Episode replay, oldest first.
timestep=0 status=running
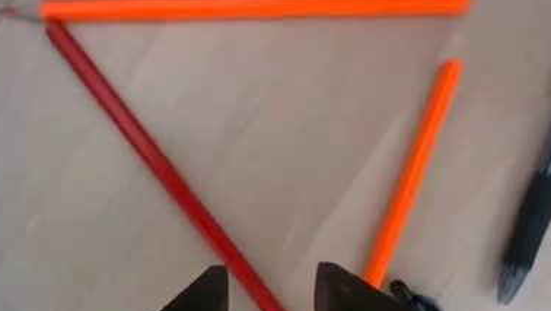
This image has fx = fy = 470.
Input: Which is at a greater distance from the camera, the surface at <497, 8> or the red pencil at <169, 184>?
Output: The surface at <497, 8>.
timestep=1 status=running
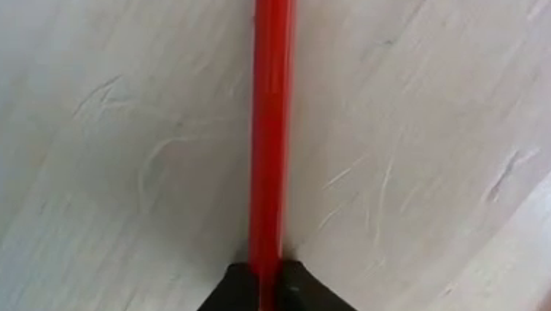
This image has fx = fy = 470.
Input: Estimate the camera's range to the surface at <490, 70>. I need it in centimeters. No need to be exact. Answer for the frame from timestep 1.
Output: 9 cm.
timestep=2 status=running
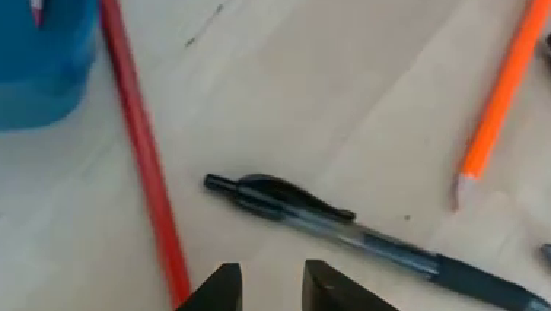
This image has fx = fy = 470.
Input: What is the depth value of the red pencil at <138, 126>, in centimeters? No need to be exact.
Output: 15 cm.
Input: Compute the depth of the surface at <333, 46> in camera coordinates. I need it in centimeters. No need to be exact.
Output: 18 cm.
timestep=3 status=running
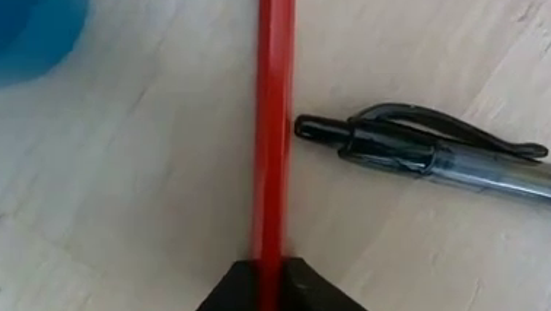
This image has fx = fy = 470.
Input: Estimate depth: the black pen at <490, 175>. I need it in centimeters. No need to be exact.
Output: 10 cm.
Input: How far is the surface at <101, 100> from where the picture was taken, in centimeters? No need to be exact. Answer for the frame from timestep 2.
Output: 15 cm.
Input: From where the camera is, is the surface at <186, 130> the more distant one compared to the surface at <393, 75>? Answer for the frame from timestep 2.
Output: No.
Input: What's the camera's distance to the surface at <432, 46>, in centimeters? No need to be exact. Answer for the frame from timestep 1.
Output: 9 cm.
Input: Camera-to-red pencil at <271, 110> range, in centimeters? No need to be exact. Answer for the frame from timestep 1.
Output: 9 cm.
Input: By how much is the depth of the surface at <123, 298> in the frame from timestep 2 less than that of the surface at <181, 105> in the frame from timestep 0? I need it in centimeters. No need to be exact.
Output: 3 cm.
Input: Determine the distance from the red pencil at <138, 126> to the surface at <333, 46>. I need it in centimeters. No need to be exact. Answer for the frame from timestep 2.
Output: 8 cm.
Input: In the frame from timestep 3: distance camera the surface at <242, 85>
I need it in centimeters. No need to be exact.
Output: 9 cm.
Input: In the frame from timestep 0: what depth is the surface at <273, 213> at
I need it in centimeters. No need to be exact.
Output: 18 cm.
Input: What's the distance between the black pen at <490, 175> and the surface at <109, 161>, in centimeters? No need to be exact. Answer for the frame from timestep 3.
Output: 8 cm.
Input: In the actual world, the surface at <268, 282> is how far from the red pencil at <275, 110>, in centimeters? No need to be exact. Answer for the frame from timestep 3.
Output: 3 cm.
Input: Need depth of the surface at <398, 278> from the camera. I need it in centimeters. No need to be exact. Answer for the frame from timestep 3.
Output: 10 cm.
